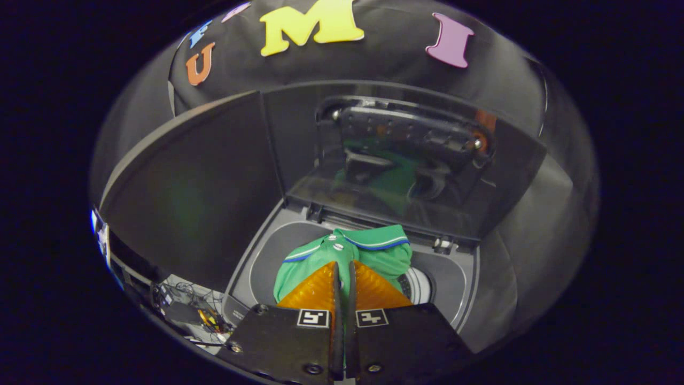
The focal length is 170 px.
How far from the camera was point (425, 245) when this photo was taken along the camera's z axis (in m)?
0.248

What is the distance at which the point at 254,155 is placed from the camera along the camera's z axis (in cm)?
27.4

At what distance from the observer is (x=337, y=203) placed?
0.270 m

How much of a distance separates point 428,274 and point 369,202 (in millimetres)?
197

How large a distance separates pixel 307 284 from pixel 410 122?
183mm

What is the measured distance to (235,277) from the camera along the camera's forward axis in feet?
0.636

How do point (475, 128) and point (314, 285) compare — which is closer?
point (314, 285)

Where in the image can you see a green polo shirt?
[374,252]

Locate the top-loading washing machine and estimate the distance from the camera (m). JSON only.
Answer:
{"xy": [267, 256], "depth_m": 0.257}

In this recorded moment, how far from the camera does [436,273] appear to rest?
9.64 inches

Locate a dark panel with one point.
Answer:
(192, 192)

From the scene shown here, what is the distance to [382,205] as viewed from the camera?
0.241 meters

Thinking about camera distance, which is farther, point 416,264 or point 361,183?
point 416,264

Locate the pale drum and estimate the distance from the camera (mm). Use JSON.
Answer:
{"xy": [419, 286], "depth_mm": 256}

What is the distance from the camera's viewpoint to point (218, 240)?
21.9 centimetres

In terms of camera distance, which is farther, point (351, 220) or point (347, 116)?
point (351, 220)

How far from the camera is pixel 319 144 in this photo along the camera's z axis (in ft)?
0.676

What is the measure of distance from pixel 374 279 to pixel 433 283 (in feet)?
0.747

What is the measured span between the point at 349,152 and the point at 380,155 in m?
0.038

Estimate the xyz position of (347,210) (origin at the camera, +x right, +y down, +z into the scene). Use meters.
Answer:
(0.001, 0.029, 0.273)

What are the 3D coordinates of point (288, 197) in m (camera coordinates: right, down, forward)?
(-0.106, 0.005, 0.299)
